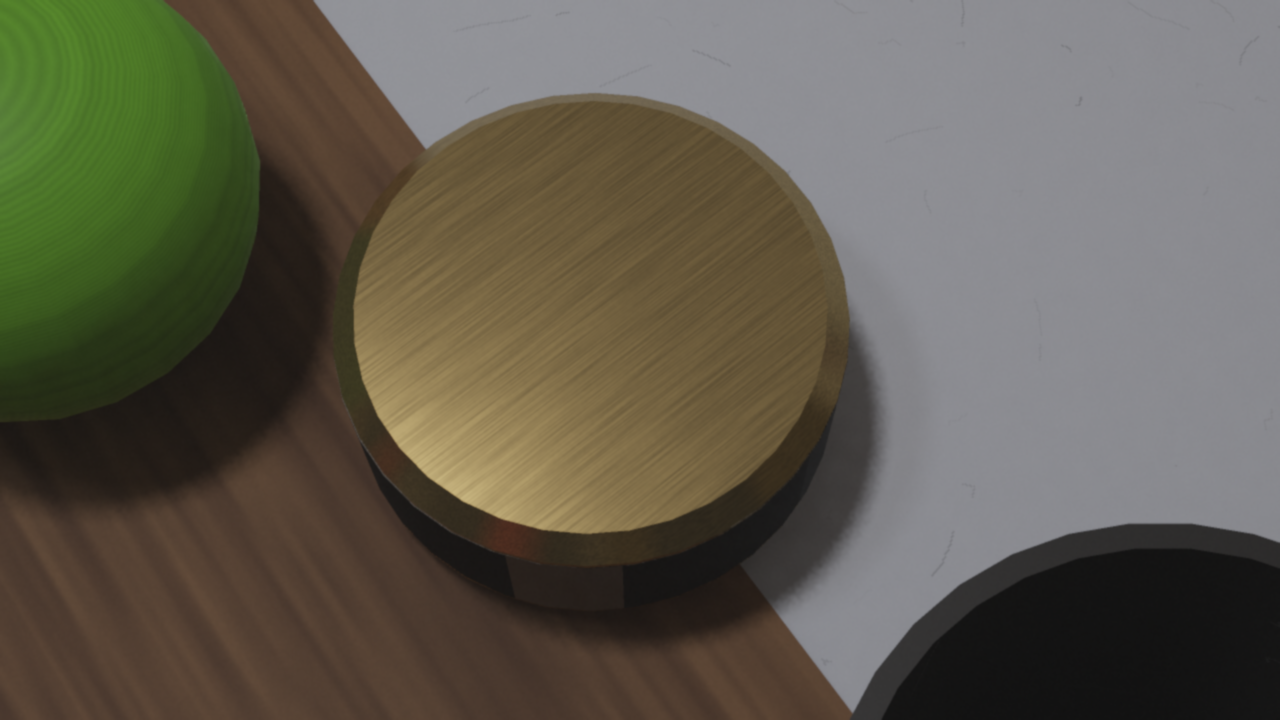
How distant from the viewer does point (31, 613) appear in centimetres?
31.7

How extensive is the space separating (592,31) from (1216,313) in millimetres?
130

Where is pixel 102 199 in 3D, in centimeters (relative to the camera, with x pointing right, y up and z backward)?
(-8.1, 2.4, -27.7)

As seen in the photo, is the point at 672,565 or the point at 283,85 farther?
the point at 283,85

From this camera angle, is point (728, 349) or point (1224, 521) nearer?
point (728, 349)

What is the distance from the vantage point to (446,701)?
12.23 inches

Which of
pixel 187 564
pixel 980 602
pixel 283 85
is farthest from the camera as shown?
pixel 283 85

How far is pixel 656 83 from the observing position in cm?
35.9

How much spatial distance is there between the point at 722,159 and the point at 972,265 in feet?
0.20

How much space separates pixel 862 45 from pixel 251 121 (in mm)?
119

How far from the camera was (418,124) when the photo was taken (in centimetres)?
35.5

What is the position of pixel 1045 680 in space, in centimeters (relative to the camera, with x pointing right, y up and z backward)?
(5.4, -4.3, -24.6)

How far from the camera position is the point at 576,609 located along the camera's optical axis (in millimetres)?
312

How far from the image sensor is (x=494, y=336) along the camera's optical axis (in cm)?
29.8

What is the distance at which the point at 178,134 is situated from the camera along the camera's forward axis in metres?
0.29

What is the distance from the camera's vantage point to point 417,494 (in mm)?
291

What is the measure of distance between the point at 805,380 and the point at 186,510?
0.11m

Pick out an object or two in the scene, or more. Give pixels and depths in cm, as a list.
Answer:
- can [592, 349]: 29.7 cm
